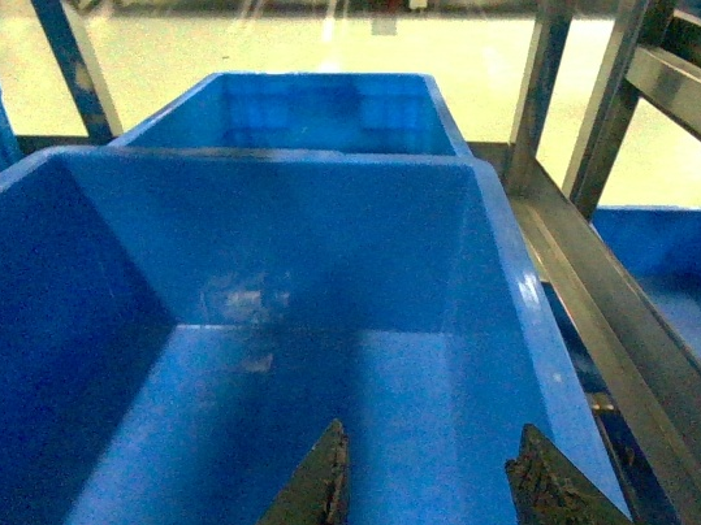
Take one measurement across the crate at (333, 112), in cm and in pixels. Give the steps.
Actual span: about 33.3 cm
Opposite edges: (164, 108), (450, 115)
Apparent span = sqrt((450 - 164)^2 + (115 - 108)^2) = 286 px
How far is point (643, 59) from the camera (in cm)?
67.0
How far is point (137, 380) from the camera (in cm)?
44.8
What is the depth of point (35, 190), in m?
0.38
